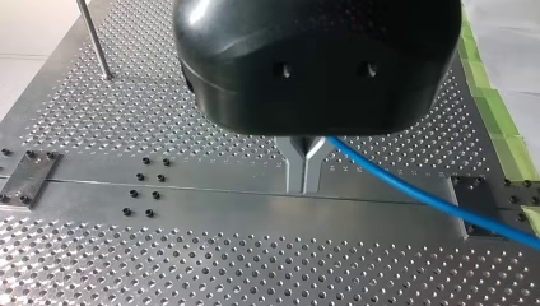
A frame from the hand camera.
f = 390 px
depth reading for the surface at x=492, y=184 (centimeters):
56.1
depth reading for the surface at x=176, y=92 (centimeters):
68.1
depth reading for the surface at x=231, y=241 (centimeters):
49.3
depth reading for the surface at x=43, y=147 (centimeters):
59.1
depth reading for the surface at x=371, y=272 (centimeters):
47.0
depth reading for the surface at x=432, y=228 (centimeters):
51.2
